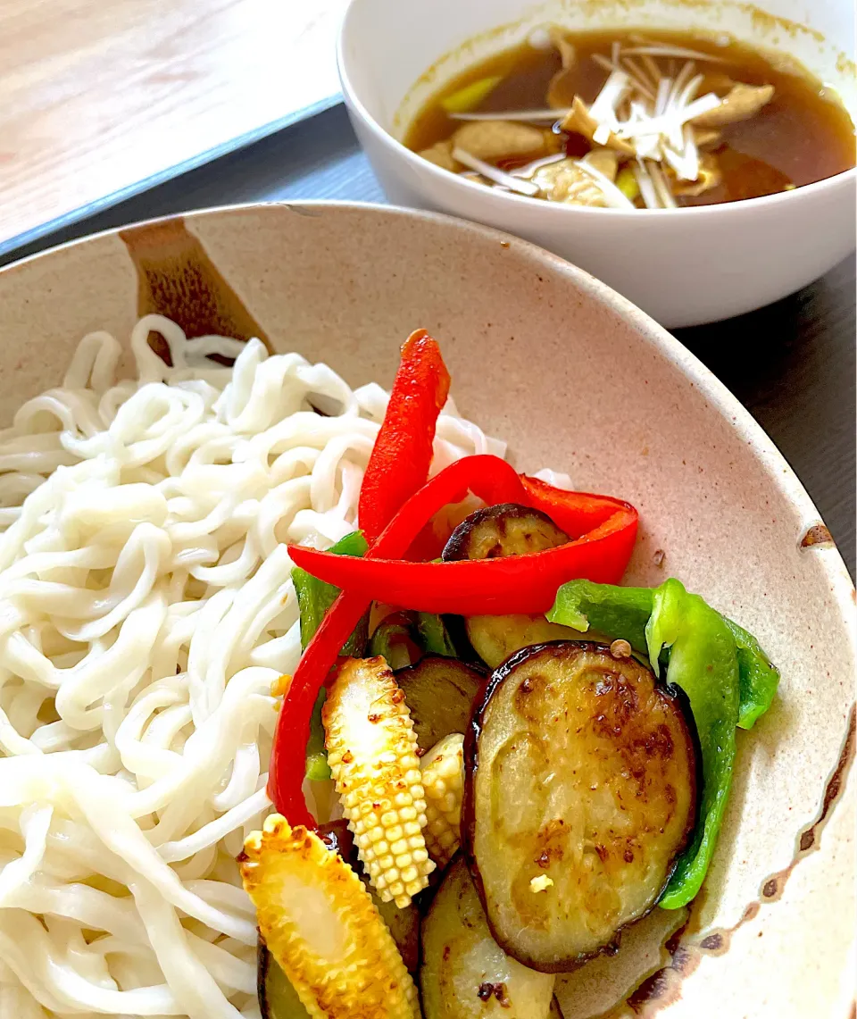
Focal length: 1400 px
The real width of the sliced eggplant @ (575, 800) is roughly 4.3 cm.
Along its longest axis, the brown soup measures 12.4 cm.
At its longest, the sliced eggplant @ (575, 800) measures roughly 6.2 cm.
